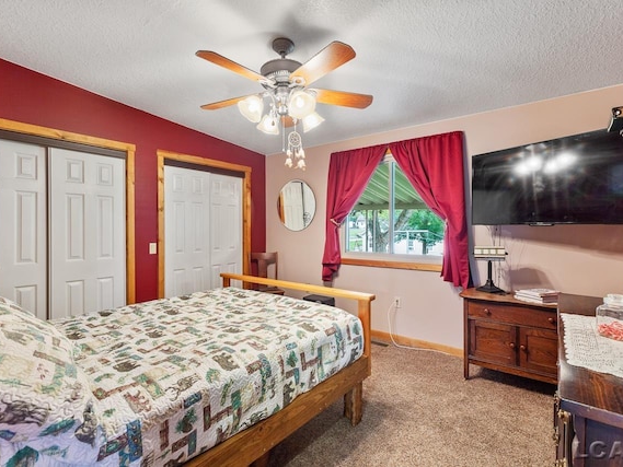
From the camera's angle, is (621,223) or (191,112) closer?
(621,223)

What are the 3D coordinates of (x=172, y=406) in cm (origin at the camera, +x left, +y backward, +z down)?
(50, -118, 62)

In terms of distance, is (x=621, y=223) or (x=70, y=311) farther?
(x=70, y=311)

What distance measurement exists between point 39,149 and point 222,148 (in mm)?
1923

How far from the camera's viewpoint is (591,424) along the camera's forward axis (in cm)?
93

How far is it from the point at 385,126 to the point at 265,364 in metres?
2.87

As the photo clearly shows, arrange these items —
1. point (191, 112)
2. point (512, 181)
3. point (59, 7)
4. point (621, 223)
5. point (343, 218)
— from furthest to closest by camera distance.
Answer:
point (343, 218) → point (191, 112) → point (512, 181) → point (621, 223) → point (59, 7)

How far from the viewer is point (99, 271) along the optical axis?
10.2ft

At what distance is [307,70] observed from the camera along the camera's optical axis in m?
1.82

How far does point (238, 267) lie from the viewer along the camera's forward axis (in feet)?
14.6

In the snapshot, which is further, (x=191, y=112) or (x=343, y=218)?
(x=343, y=218)

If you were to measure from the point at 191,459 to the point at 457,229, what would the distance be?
112 inches

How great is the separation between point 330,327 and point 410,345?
1.95m

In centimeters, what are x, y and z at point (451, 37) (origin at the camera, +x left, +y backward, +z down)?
(-85, -206, -120)

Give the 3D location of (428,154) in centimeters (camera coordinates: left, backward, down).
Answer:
(-118, -341, -80)

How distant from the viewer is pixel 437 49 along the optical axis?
86.1 inches

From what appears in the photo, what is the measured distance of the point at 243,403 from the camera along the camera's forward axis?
55.6 inches

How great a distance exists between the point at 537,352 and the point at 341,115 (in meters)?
2.59

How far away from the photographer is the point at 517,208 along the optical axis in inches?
106

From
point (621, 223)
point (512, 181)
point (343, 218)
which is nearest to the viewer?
point (621, 223)

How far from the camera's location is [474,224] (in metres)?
2.95

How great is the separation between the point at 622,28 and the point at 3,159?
13.9 feet

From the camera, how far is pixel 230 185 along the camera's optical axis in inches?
172
